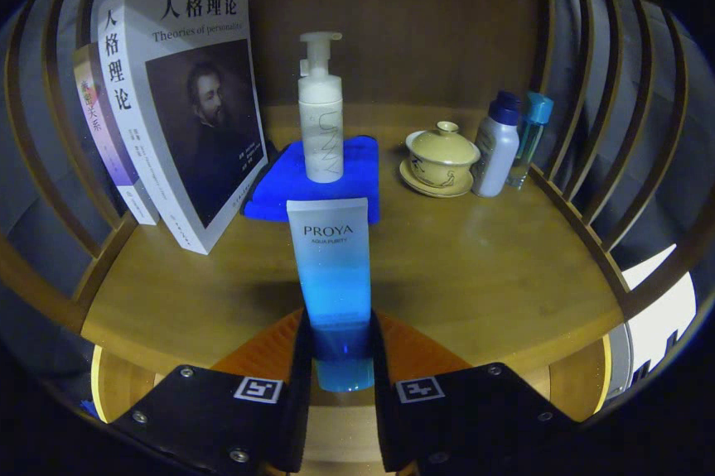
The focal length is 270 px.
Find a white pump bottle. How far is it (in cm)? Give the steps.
Pixel: (321, 112)
Opposite edges: (298, 108), (342, 107)
Span in the image = sqrt((342 - 298)^2 + (108 - 107)^2) = 44 px
Real span: about 4.1 cm
Distance = focal length * real span / span in the image = 270 * 4.1 / 44 = 25.2 cm
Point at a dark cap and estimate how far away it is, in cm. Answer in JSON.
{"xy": [506, 107], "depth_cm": 22.4}
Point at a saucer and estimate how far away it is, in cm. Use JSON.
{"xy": [437, 190], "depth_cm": 28.0}
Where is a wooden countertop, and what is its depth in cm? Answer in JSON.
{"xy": [466, 279], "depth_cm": 20.6}
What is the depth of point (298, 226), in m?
0.102
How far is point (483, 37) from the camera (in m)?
0.256
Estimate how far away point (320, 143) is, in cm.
26.1
